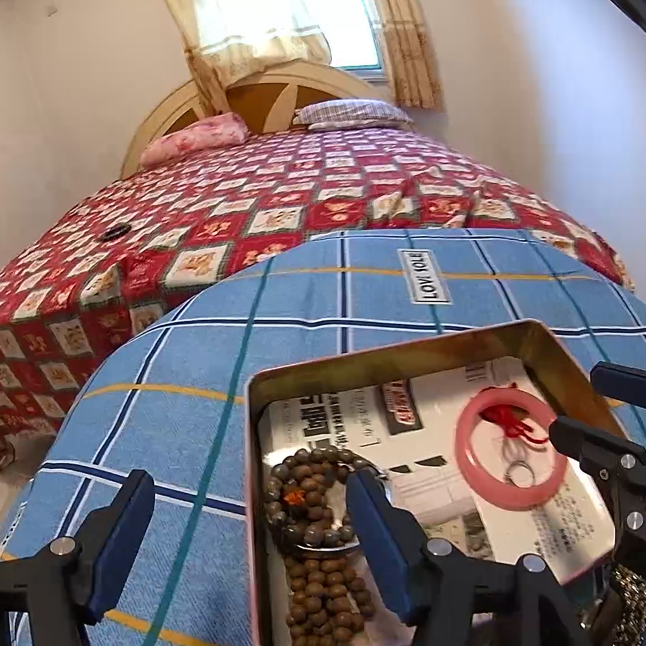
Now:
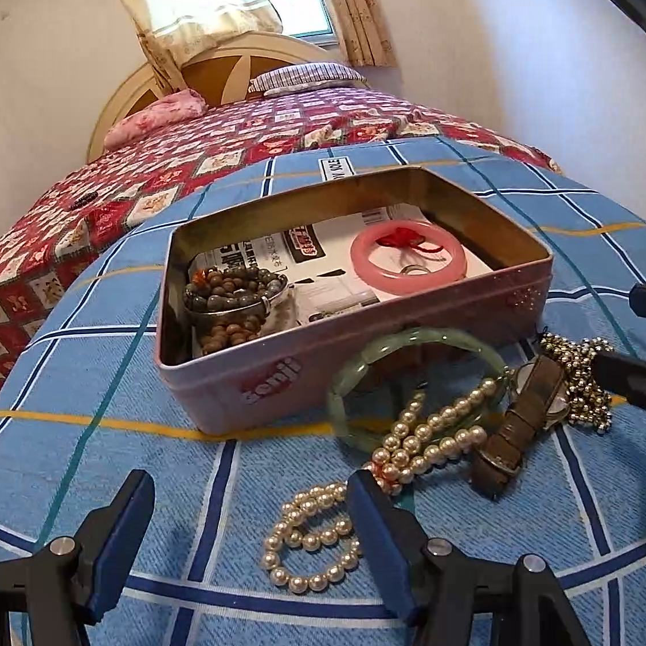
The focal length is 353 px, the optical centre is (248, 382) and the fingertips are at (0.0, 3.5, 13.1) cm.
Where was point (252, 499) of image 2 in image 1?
out of view
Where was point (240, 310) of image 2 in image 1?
[343, 550]
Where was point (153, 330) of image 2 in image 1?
[215, 507]
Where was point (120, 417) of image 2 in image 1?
[184, 630]
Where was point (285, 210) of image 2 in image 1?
[383, 360]
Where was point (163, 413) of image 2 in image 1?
[235, 633]
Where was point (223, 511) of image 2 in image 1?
out of view
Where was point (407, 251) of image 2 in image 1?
[511, 435]
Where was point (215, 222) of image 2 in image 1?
[300, 370]
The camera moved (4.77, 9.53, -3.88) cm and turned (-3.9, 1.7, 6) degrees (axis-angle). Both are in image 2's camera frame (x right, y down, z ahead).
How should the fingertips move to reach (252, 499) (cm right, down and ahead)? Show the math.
Same point in image 1: out of view, so can't triangulate
Depth ≈ 14.0 cm
Right of the camera ≈ 0.2 cm
Down from the camera ≈ 4.8 cm
From the fingertips = (right, down, depth) - fingertips = (0.2, 4.8, 14.0) - (0.0, 3.5, 13.1) = (0.2, 1.3, 0.9) cm
If I closed now, would that point be between the fingertips? maybe
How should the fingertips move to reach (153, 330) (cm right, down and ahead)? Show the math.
Same point in image 1: (215, 507)
Lens distortion: small
Without the rotation = (215, 507) rotated by (3.9, -1.7, -6) degrees = (217, 484)
Disparity in y = 484 - 330 = 154 px
Pixels from centre = 484 - 382 = 102 px
Depth = (focal length × move down - pixels from centre × move ahead) / disparity = (353 × 9.53 - 102 × (-3.88)) / 154 = (3364.09 - (-395.76)) / 154 = 3759.85 / 154 = 24.4 cm
Right of the camera ≈ -6.8 cm
Down from the camera ≈ -3.7 cm
From the fingertips = (right, down, depth) - fingertips = (-6.8, -3.7, 24.4) - (0.0, 3.5, 13.1) = (-6.8, -7.2, 11.3) cm
If I closed now, would that point be between the fingertips? no
